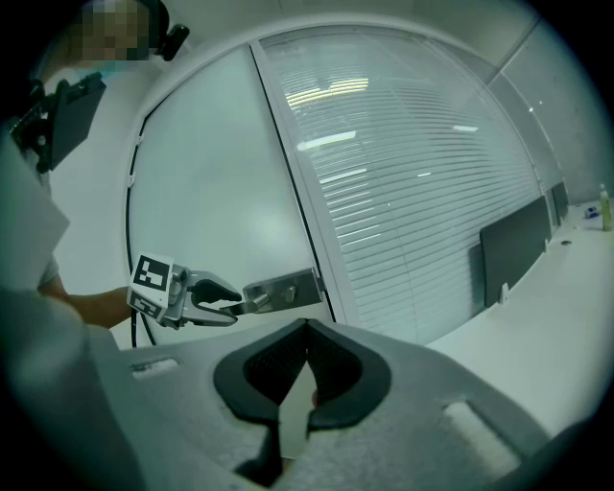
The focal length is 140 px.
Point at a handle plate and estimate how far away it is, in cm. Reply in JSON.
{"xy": [283, 287], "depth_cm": 27.5}
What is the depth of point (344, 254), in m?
0.322
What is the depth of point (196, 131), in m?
0.380
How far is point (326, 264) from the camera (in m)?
0.314
